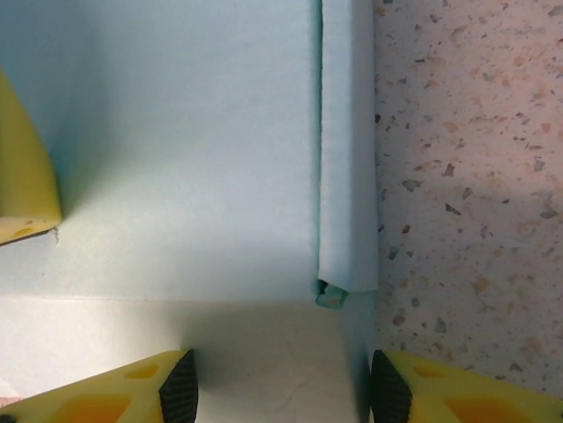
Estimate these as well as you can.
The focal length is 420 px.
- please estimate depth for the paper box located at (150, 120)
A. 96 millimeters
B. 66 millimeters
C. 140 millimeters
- A
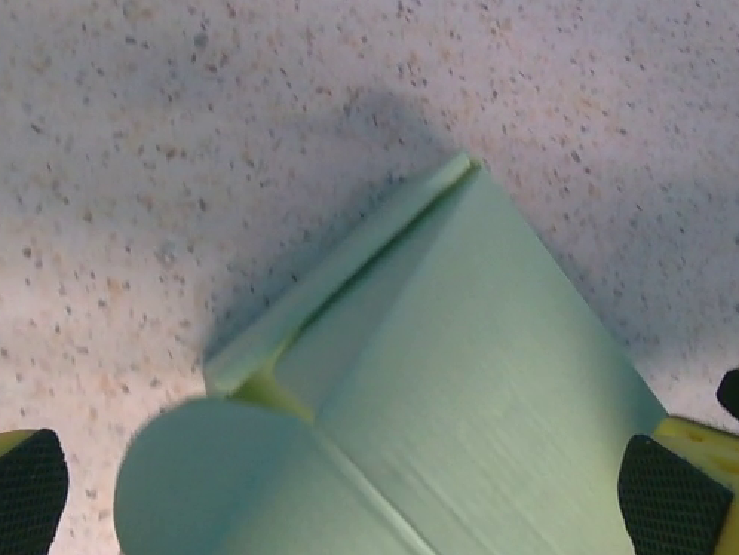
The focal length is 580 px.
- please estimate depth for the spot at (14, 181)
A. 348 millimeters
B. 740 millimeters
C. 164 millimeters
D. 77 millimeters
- C
